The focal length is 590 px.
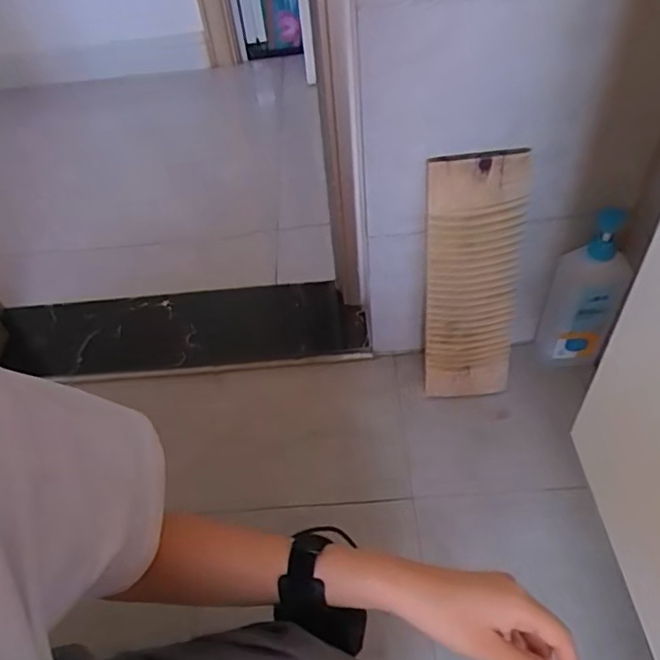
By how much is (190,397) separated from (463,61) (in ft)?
2.052

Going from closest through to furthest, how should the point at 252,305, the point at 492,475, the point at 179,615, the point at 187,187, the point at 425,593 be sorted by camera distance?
the point at 425,593 < the point at 179,615 < the point at 492,475 < the point at 252,305 < the point at 187,187

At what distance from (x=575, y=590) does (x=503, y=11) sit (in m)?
0.691

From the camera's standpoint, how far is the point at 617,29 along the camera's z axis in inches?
24.80

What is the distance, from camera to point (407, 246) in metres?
0.835

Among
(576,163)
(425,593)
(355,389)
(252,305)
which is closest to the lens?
(425,593)

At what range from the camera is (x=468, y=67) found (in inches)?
25.50

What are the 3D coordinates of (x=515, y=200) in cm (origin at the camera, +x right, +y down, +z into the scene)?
(23.4, -16.3, 74.0)

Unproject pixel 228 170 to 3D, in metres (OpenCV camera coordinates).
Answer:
(-0.258, -0.404, 1.486)

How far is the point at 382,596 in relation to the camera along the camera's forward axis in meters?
0.413

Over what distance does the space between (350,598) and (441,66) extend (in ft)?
1.795

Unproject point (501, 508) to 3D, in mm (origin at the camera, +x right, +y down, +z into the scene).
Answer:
(244, 254, 833)

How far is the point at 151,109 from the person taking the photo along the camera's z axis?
5.050 feet

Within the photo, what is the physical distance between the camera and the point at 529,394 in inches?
36.23

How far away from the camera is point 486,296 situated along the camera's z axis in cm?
84.0

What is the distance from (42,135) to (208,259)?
71.4 centimetres

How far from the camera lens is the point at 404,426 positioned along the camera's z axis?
35.76 inches

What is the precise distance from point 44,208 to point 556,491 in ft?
4.512

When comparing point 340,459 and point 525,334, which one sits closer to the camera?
point 340,459

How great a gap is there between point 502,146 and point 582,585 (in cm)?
56.7

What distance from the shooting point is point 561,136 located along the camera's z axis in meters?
0.716

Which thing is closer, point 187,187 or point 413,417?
point 413,417
